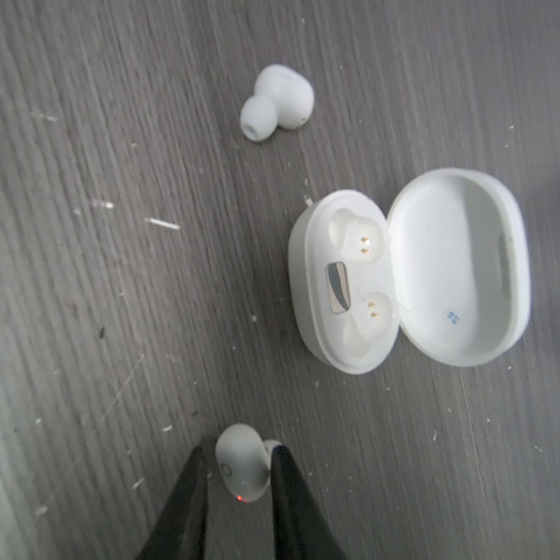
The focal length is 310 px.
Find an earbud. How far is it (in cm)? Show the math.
Position in the image: (282, 103)
Opposite edges: (253, 95), (305, 121)
Span in pixels = √((305 - 253)² + (121 - 95)²) = 58 px
Physical span ≈ 2.0 cm
Depth = focal length · physical span / span in pixels = 310 · 2.0 / 58 = 10.7 cm
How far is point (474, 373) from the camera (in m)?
0.167
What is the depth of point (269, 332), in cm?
11.4
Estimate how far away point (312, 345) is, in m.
0.110
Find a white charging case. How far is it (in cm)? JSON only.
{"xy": [428, 271], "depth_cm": 10.8}
